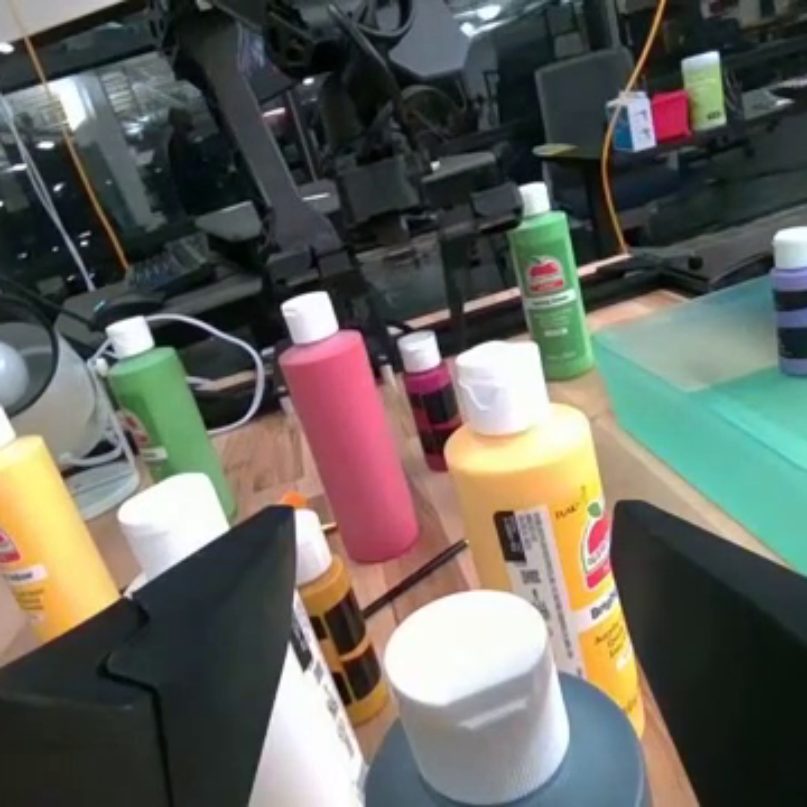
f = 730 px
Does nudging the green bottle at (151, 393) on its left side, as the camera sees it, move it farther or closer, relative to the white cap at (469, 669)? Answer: Closer.
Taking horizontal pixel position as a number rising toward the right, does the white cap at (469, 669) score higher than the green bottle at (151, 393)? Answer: Yes.
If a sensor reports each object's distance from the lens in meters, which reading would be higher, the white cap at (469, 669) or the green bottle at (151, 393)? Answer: The green bottle.
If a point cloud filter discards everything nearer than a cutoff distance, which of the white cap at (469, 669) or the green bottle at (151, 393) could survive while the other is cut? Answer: The green bottle.
